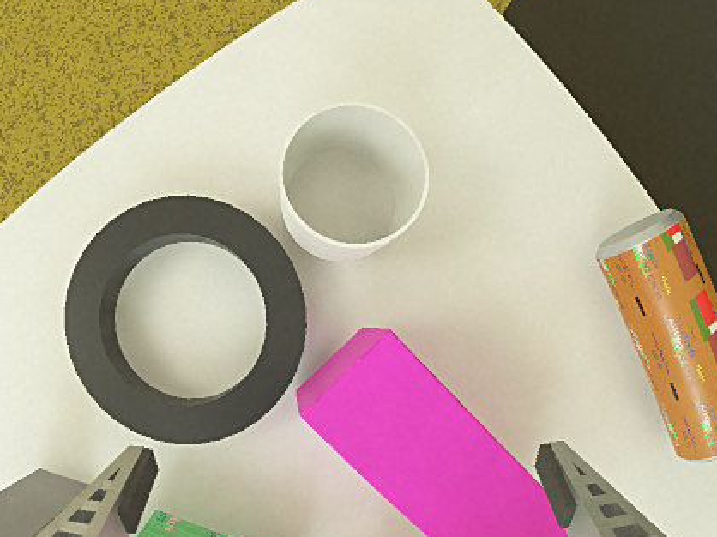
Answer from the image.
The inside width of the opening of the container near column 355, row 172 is 5.7cm.
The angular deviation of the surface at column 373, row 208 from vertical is 90 degrees.
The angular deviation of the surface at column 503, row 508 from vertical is 90 degrees.
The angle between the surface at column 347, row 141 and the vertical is 2 degrees.
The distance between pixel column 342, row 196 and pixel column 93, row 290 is 12.7cm.
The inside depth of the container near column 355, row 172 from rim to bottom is 5.6cm.
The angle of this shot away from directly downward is 10 degrees.
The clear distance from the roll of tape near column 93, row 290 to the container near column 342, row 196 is 0.8cm.
